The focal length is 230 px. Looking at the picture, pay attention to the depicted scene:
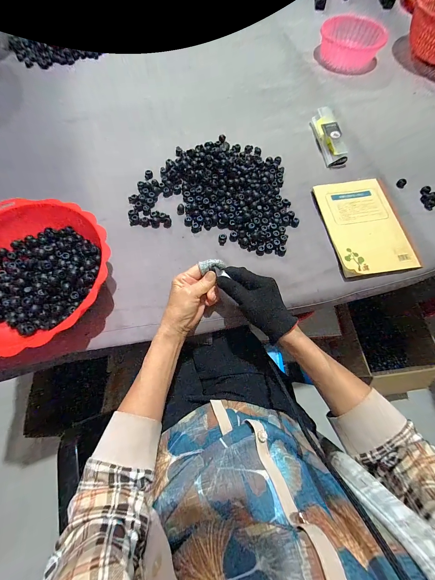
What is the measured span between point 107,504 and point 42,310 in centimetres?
27.1

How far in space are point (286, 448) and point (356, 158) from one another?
1.927ft

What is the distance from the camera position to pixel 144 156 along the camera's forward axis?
1.890 feet

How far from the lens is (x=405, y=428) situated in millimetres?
282

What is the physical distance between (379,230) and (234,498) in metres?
0.49

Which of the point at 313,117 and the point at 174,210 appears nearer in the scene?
the point at 174,210

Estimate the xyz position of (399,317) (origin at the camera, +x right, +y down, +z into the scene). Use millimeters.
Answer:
(612, 94, 769)

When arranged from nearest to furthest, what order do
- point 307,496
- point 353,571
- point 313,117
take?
point 353,571, point 307,496, point 313,117

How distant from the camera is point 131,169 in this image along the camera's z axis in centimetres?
55.7

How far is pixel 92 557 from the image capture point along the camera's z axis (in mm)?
186

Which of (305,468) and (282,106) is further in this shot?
(282,106)

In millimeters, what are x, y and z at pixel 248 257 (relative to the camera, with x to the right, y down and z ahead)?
(58, -61, 426)

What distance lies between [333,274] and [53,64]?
0.97 meters

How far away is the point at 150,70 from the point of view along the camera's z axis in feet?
2.10

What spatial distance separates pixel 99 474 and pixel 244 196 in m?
0.48

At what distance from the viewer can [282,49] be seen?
2.312 feet

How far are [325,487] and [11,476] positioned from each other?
1.12 metres

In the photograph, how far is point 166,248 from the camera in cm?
43.7

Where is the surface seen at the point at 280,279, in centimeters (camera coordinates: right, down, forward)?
(11.1, -1.9, 40.2)

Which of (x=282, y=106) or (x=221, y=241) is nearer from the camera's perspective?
(x=221, y=241)

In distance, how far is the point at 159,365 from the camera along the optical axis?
0.31m

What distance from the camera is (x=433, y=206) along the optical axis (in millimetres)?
444

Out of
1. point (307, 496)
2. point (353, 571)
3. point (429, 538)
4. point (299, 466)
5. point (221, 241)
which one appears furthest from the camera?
point (221, 241)
